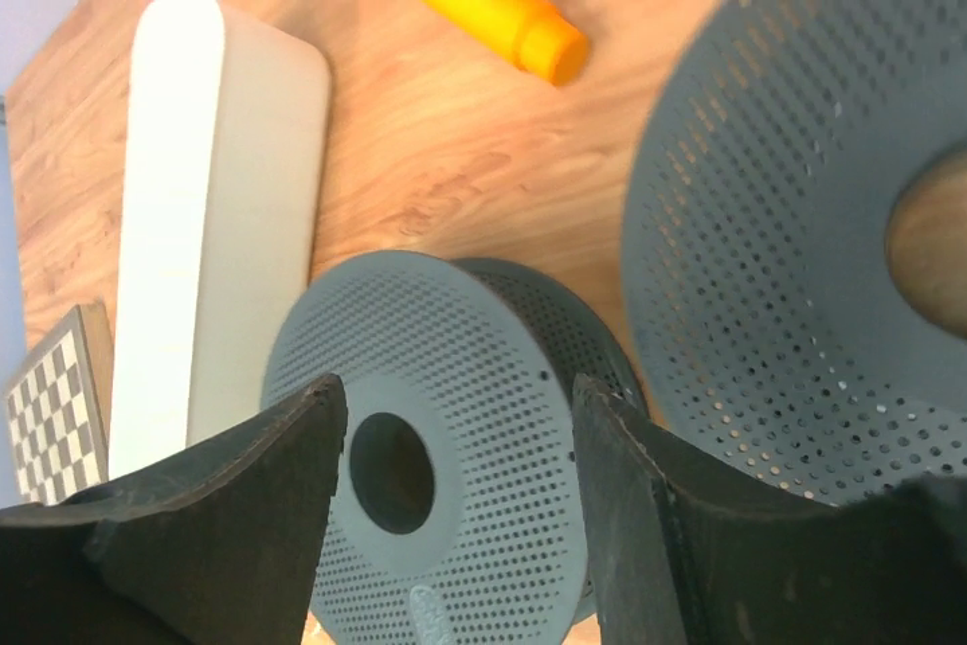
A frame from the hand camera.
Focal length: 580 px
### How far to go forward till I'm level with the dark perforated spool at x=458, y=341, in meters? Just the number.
0.06

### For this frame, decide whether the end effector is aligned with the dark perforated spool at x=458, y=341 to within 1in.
no

